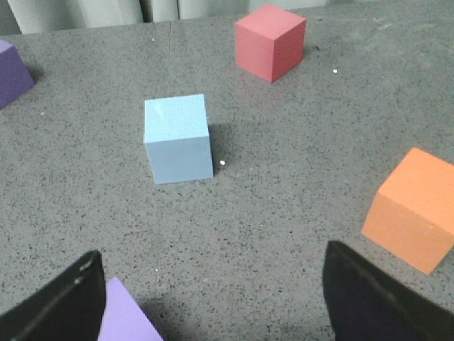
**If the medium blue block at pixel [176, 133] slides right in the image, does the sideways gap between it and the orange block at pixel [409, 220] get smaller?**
Yes.

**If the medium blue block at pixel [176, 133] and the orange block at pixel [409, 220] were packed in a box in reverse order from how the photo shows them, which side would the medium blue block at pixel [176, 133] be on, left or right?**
Right.

